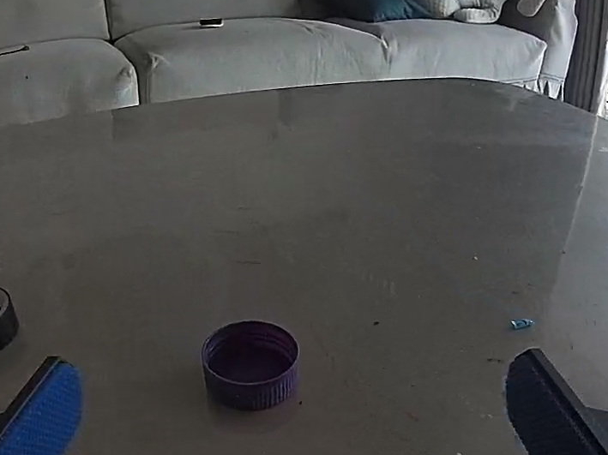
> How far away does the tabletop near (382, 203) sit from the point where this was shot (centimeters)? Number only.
42.8
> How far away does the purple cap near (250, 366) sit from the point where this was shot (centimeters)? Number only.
25.1
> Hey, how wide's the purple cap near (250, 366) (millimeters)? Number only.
46
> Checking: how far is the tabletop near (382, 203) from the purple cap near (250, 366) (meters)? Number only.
0.217
